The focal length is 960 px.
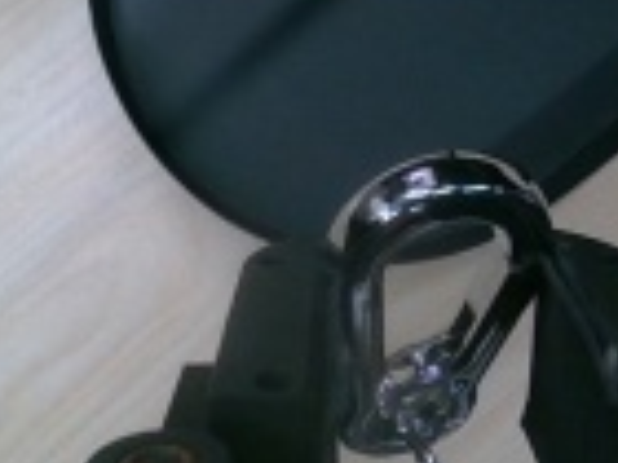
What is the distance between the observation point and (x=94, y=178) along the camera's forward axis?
0.914ft

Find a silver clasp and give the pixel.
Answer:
(417, 302)

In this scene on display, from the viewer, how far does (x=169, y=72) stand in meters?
0.276

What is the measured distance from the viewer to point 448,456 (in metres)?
0.288

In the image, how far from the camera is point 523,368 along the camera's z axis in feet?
0.941

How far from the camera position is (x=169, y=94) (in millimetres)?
276

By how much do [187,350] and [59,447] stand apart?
48 millimetres

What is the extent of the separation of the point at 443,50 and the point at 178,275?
0.333ft

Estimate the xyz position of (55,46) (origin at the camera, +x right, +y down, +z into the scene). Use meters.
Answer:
(-0.072, -0.053, 0.275)

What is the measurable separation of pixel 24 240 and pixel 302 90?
3.60 inches

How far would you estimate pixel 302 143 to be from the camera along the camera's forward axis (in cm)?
27.9

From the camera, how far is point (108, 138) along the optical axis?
278mm

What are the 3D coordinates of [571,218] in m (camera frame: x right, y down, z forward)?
(0.079, -0.004, 0.285)

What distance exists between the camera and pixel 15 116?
0.276 meters

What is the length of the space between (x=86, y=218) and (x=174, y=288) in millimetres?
33
